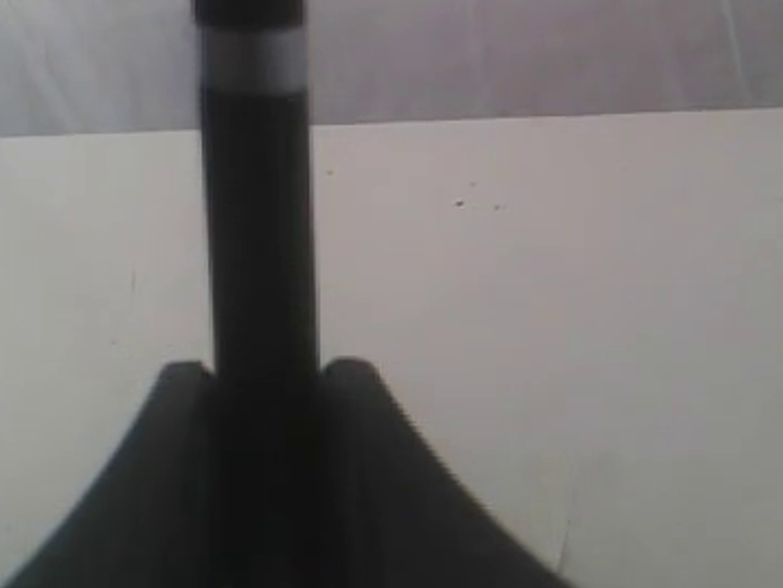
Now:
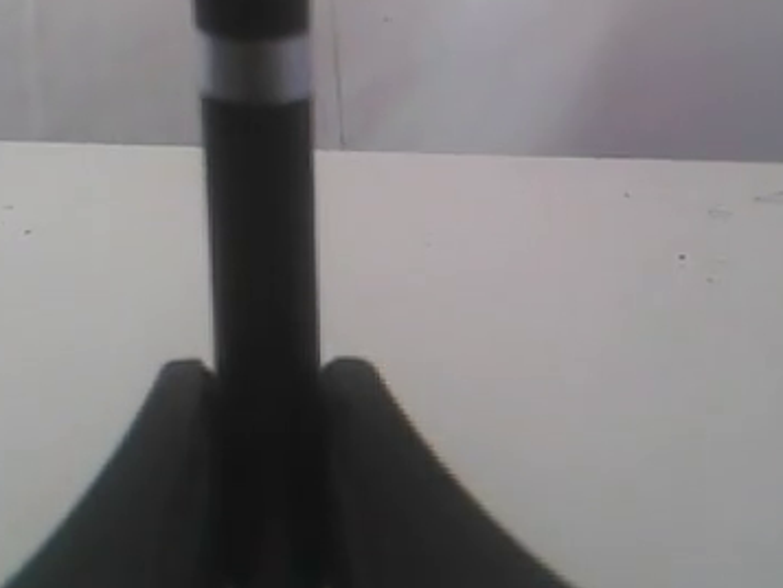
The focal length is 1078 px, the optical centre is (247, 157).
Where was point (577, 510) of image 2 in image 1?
out of view
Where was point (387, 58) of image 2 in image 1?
out of view
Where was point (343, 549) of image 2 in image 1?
on the gripper
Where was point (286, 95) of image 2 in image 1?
moved
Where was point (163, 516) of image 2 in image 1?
on the gripper
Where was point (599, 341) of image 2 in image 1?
out of view
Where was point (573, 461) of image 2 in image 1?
out of view
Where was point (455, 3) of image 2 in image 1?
out of view
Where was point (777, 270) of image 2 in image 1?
out of view
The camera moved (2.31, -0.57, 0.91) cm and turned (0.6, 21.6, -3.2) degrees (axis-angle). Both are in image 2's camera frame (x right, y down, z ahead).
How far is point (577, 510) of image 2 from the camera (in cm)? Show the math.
Same point in image 1: out of view, so can't triangulate
Depth by eye ≈ 34.2 cm
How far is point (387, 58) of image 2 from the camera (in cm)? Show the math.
Same point in image 1: out of view, so can't triangulate
Depth by eye ≈ 61.8 cm
